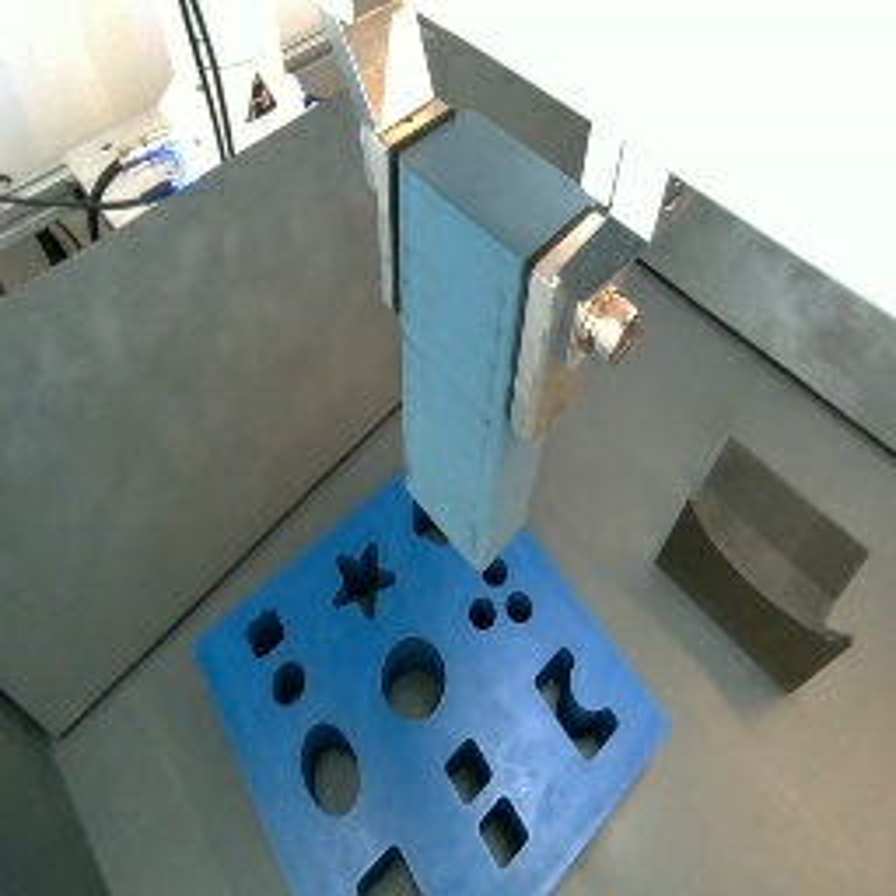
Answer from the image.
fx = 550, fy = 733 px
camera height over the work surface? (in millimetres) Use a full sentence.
The camera is 408mm above the work surface.

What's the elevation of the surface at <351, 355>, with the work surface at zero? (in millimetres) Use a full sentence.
Measured up from the work surface, the surface at <351, 355> is at 48mm.

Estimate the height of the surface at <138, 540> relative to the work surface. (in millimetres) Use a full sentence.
Measured up from the work surface, the surface at <138, 540> is at 48mm.

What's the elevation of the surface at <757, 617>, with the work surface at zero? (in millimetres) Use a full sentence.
Relative to the work surface, the height of the surface at <757, 617> is 37mm.

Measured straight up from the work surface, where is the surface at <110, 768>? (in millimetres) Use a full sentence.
Measured up from the work surface, the surface at <110, 768> is at 0mm.

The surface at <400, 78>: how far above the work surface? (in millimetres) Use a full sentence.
Measured up from the work surface, the surface at <400, 78> is at 344mm.

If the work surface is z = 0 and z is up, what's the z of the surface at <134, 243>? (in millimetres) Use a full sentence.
The surface at <134, 243> is 154mm above the work surface.

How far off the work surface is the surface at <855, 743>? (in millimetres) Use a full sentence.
Measured up from the work surface, the surface at <855, 743> is at 0mm.

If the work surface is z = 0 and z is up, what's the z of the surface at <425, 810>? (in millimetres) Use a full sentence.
Measured up from the work surface, the surface at <425, 810> is at 49mm.

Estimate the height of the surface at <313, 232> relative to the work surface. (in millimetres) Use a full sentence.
Measured up from the work surface, the surface at <313, 232> is at 113mm.

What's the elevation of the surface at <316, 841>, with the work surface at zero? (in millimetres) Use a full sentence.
Relative to the work surface, the height of the surface at <316, 841> is 49mm.

